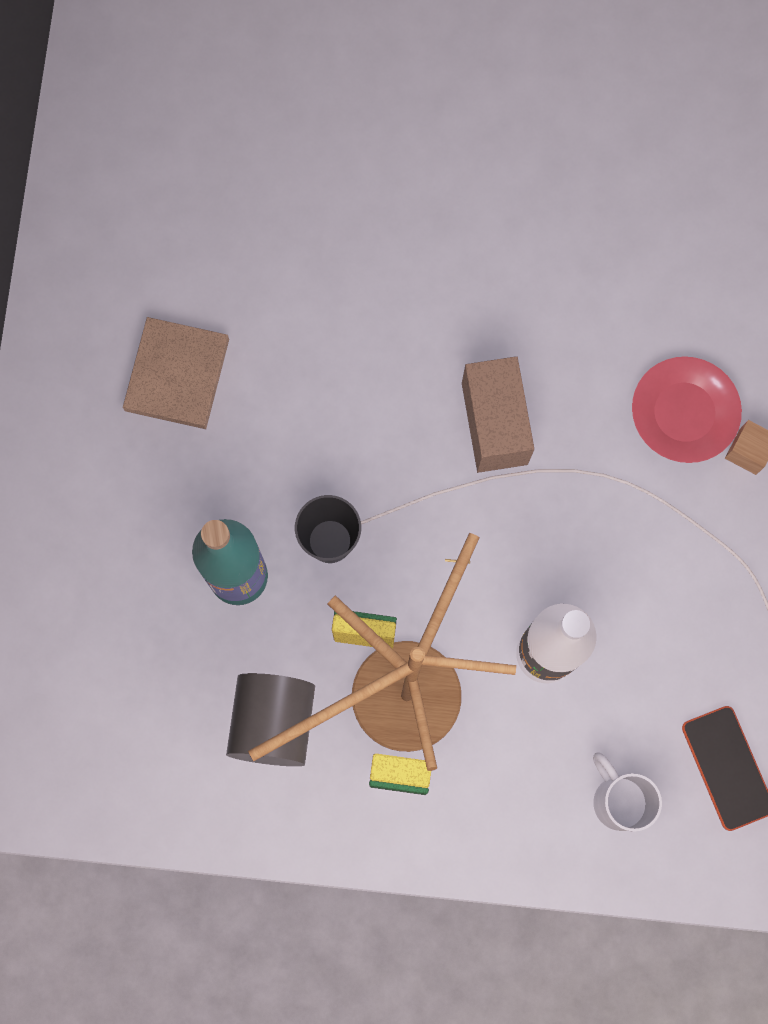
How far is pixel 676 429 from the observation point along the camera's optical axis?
2.033 m

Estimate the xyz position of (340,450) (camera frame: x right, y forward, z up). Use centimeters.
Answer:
(-5.7, 202.9, 8.0)

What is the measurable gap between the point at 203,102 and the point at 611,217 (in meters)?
0.575

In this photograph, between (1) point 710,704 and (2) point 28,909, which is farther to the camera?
(2) point 28,909

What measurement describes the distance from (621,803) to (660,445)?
0.460 metres

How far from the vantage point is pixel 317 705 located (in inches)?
77.33

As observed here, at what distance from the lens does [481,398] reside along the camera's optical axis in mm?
1951

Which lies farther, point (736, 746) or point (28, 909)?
point (28, 909)

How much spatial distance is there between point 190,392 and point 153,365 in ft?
0.200

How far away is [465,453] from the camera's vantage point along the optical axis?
79.89 inches

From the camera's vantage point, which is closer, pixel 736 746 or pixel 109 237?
pixel 736 746

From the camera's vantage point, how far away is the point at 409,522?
6.597 feet

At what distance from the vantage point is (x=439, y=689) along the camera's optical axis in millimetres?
1955

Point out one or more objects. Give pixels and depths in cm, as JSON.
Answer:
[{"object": "plate", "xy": [686, 409], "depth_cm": 203.8}, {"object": "cube", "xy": [750, 448], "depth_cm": 198.6}]

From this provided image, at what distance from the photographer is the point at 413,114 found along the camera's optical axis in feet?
6.959

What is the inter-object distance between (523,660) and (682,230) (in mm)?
630

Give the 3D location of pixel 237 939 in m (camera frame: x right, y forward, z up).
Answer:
(-0.263, 2.803, -0.769)

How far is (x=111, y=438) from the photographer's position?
2030 mm
